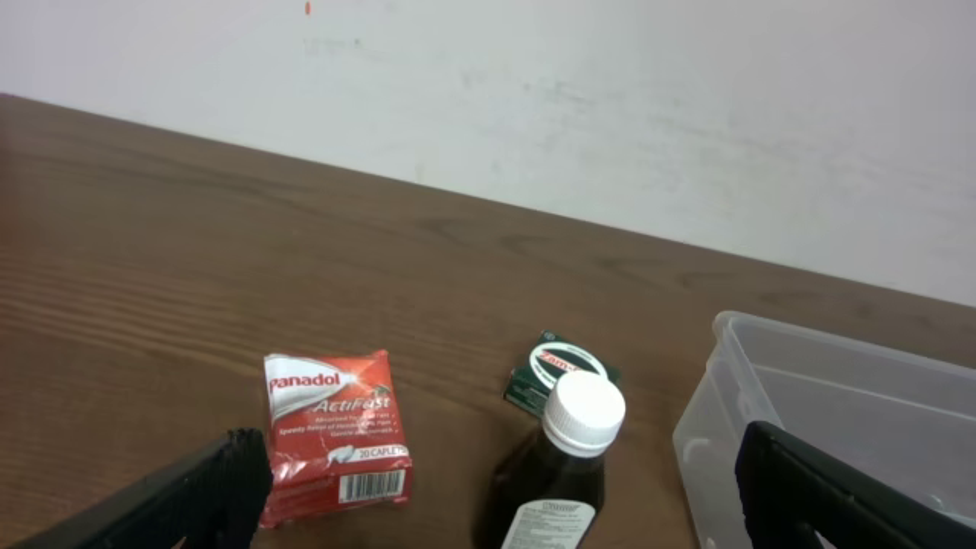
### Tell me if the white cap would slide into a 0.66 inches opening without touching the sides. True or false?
False

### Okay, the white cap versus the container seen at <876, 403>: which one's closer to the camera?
white cap

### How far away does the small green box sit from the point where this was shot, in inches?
13.7

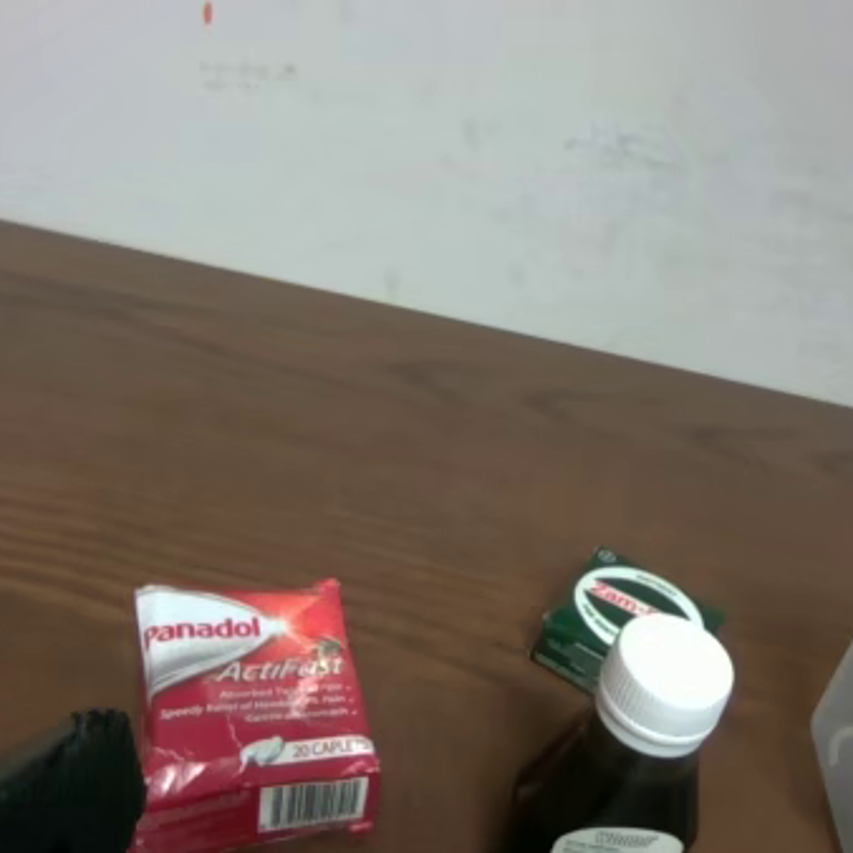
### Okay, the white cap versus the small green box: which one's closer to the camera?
white cap

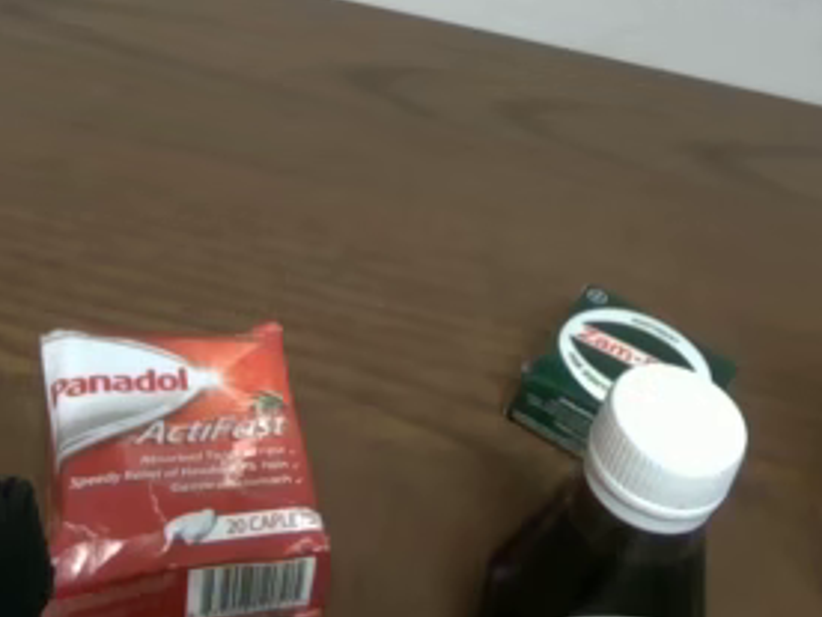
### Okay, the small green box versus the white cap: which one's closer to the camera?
white cap

